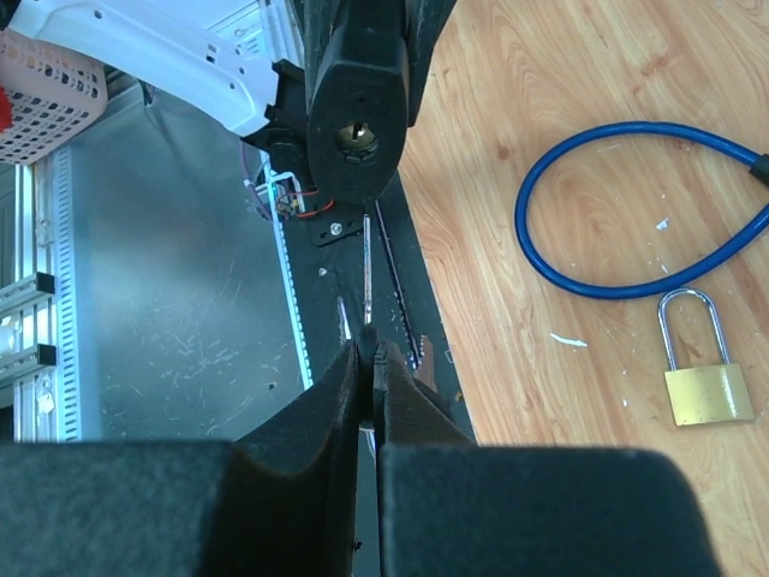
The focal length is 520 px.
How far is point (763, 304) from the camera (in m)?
0.430
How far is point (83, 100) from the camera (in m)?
0.741
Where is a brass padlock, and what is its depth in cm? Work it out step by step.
Position in the image: (708, 393)
Endpoints: (681, 287), (715, 422)
Span in pixels = √((715 - 681)² + (422 - 287)²) = 139 px
Actual span ≈ 11.5 cm
Depth = focal length · actual span / span in pixels = 520 · 11.5 / 139 = 43.0 cm
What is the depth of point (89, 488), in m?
0.032
